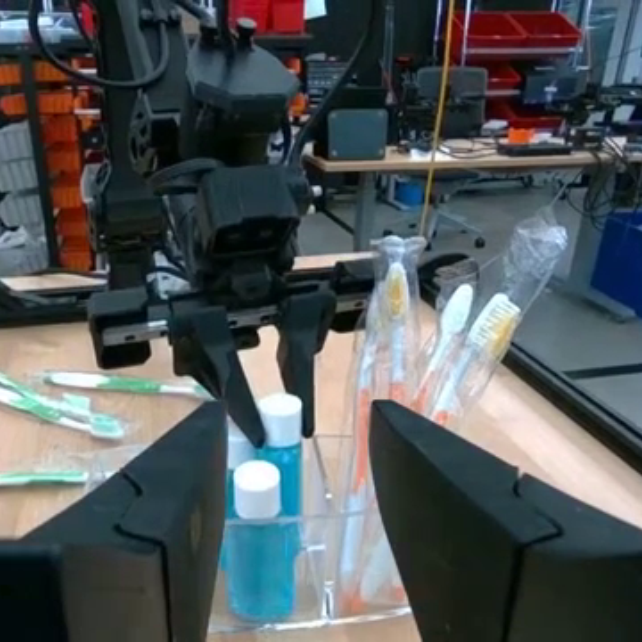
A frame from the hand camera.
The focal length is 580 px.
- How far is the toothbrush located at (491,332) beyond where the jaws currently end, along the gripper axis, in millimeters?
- ~174 mm
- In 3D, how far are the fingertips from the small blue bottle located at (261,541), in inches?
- ~8 in
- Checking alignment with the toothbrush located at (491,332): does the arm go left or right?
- Right
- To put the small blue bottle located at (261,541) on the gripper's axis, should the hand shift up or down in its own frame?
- Down
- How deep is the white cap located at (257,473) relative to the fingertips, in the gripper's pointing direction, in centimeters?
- ~14 cm
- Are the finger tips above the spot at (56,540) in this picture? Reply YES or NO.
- YES
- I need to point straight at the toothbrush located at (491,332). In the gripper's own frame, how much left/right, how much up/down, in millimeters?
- Right: 113 mm / down: 50 mm
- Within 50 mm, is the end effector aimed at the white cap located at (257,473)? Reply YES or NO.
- NO
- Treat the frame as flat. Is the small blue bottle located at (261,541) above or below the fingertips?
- Below
